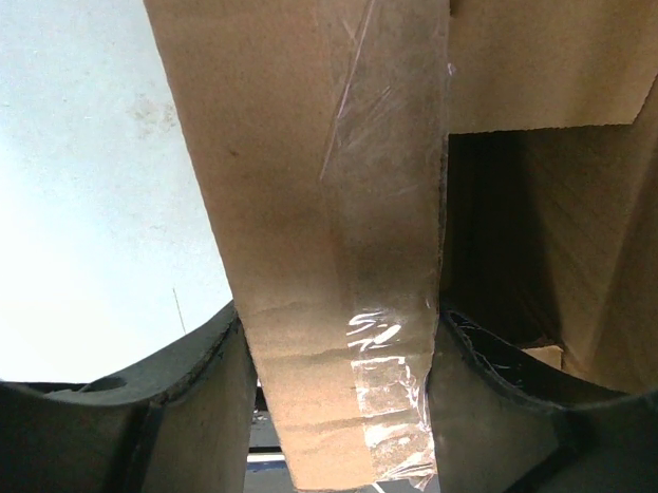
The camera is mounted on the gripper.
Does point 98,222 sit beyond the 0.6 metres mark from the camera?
no

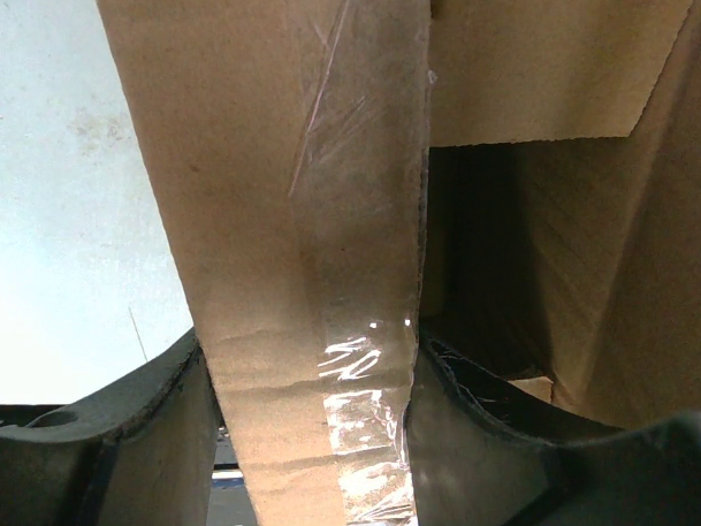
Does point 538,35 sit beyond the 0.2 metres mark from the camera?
no

